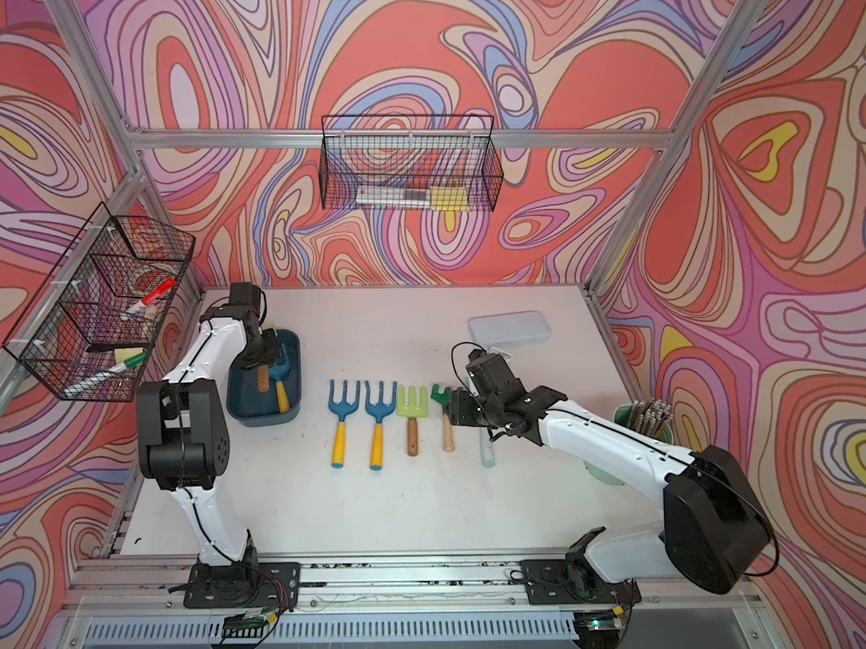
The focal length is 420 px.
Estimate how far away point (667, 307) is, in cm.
95.8
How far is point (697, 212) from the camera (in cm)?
85.9
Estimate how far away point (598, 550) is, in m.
0.621
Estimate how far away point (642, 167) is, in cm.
98.6
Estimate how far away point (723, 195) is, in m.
0.800
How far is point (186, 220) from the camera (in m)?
1.077
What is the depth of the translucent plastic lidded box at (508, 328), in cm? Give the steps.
Opposite edges: (468, 333), (548, 323)
Actual size ≈ 22.0 cm
Size in the image = sqrt((548 - 468)^2 + (333 - 323)^2) = 81 px
Distance = focal length * actual size / size in the image = 420 * 22.0 / 81 = 114.1 cm
